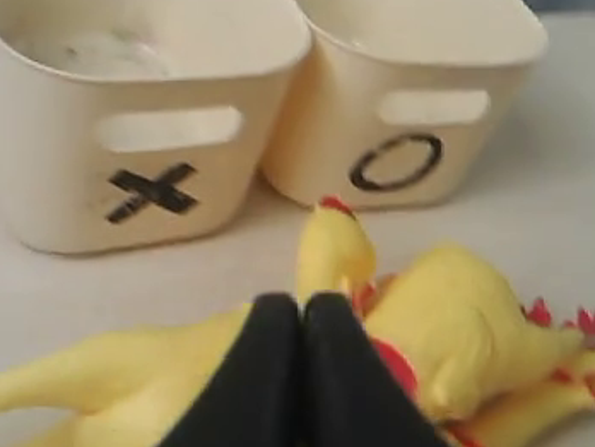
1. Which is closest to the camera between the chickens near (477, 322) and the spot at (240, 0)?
chickens near (477, 322)
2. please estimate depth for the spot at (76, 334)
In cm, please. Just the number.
46.9
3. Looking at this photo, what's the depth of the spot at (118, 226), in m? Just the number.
0.492
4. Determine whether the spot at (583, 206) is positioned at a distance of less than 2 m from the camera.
yes
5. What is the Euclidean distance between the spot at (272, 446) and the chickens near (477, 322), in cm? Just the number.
32.5
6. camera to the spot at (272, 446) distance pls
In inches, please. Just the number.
3.2
